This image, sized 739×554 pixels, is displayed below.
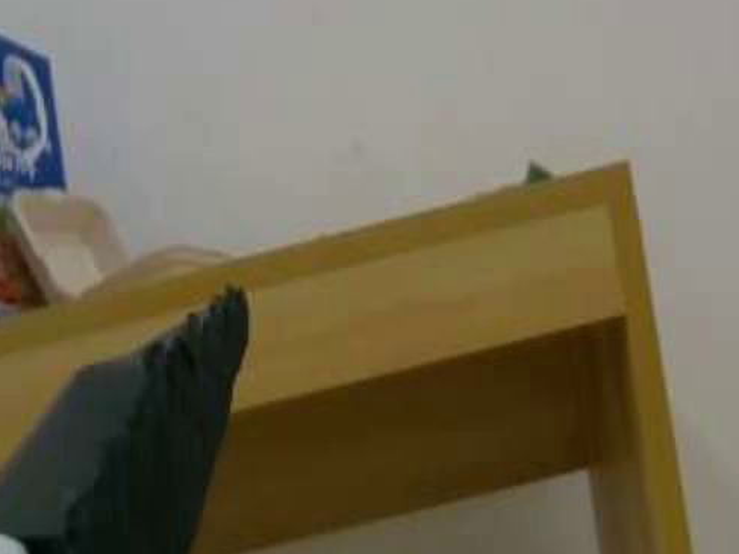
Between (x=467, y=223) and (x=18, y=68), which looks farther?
(x=18, y=68)

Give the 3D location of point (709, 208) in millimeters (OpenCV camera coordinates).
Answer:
(517, -79, 1071)

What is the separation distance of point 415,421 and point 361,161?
0.327 metres

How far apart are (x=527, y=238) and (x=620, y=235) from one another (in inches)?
3.05

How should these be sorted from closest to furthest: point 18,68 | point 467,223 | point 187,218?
1. point 467,223
2. point 18,68
3. point 187,218

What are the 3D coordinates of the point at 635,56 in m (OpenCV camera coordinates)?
(0.410, -0.254, 1.105)

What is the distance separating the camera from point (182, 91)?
3.982 ft

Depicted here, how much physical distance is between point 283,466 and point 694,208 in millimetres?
671

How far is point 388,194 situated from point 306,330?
19.76 inches

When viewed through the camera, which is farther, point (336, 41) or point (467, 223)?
point (336, 41)

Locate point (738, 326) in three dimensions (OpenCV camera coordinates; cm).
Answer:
(55.6, 5.5, 105.0)

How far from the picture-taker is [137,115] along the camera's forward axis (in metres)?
1.223

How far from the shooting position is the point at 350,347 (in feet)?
2.183

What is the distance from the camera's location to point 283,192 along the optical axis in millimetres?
1176

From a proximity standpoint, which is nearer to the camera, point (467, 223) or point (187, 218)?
point (467, 223)

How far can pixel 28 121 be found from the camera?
0.951 m

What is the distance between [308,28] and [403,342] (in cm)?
63.8

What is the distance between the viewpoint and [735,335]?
1050mm

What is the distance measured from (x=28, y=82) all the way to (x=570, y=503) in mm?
852

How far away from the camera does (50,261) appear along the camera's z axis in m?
0.892

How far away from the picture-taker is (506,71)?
113.4 cm

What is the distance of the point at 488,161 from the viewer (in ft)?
3.702

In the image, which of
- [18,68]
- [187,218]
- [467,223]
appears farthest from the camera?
[187,218]
